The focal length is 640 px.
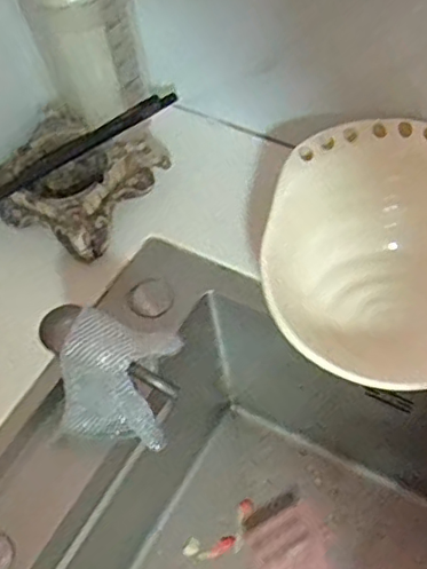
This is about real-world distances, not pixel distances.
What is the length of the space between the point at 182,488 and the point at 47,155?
0.35 meters

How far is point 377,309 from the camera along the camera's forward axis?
51.6 centimetres

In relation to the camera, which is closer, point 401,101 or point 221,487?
point 401,101

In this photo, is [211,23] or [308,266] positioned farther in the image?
[211,23]

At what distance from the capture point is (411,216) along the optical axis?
0.52m

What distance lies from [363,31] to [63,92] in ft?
0.88

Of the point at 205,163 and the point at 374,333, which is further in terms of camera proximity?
the point at 205,163

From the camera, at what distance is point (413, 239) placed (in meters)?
0.52

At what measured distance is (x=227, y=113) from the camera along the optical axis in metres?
0.66

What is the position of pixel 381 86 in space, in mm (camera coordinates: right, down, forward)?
(144, -166, 553)

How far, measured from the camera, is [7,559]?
481mm

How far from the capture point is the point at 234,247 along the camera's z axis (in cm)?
59.7

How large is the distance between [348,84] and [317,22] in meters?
0.05

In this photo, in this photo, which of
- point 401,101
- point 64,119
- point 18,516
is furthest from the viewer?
point 64,119

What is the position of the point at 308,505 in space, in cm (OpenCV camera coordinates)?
(9.8, 22.7, 63.4)

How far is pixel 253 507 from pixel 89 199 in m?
0.34

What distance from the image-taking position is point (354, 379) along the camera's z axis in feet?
1.42

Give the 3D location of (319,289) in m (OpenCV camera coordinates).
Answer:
(0.086, 0.004, 0.510)

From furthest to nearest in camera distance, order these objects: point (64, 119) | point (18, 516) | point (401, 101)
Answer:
point (64, 119)
point (401, 101)
point (18, 516)

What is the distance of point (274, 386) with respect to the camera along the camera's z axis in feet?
2.09

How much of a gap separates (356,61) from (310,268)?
180mm

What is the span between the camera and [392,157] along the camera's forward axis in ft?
1.70

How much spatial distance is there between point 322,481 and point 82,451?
10.08 inches
